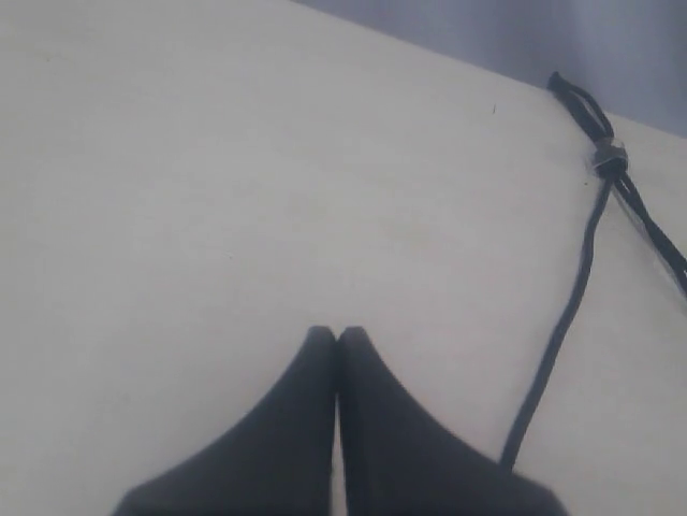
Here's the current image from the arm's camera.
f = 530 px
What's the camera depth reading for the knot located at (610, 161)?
51.3 centimetres
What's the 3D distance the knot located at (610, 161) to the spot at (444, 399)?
33.5 centimetres
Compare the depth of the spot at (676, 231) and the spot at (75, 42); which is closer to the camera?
the spot at (75, 42)
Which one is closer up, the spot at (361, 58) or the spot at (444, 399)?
the spot at (444, 399)
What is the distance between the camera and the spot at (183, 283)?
29.8 centimetres
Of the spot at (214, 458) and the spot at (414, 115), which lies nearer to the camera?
the spot at (214, 458)
